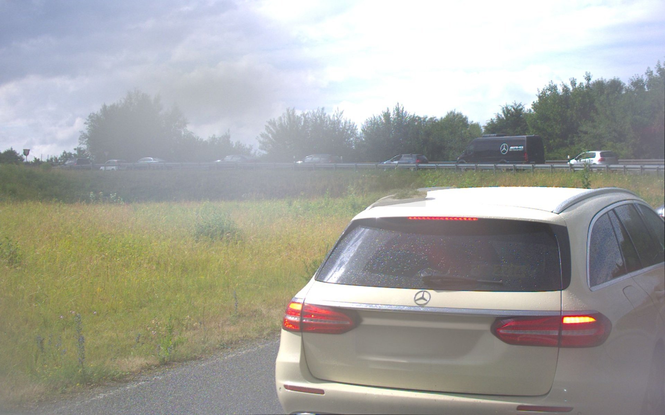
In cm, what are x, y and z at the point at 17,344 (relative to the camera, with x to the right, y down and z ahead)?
(-313, 141, 1189)

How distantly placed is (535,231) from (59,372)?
5.27 m

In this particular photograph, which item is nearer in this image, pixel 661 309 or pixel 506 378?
pixel 506 378

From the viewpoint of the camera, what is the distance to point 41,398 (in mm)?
8420

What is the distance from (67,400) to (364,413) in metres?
3.53

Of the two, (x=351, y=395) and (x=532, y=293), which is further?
(x=351, y=395)

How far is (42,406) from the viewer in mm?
8047

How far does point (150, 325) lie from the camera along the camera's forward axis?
42.4 feet

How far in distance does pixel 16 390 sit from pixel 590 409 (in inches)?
206

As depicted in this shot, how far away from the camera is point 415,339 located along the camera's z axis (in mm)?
5385

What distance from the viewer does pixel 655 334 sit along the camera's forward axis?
19.3 feet

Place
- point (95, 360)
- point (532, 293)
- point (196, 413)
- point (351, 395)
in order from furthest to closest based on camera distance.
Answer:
point (95, 360), point (196, 413), point (351, 395), point (532, 293)

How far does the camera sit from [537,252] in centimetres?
552

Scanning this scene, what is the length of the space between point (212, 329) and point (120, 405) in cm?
462

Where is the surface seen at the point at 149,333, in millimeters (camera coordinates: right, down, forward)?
(-1872, 1343, 12310)

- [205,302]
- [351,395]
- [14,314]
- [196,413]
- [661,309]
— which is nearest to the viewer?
[351,395]

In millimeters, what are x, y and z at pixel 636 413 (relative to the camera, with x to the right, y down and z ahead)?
(1408, 960, 5462)

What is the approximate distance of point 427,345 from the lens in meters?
5.51

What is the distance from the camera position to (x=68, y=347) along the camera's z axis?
10545 mm

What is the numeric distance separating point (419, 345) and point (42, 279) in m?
11.7

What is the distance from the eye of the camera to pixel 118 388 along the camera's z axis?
8740 millimetres

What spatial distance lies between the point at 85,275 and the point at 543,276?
13.1 metres

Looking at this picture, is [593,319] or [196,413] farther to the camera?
[196,413]
